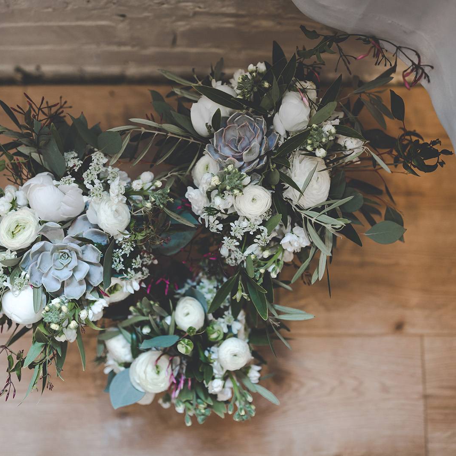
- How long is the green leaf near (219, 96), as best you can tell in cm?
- about 6.8 centimeters
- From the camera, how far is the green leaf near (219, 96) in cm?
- about 67.9 centimeters
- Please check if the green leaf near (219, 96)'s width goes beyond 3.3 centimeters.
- no
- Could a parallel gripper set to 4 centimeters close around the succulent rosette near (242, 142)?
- no
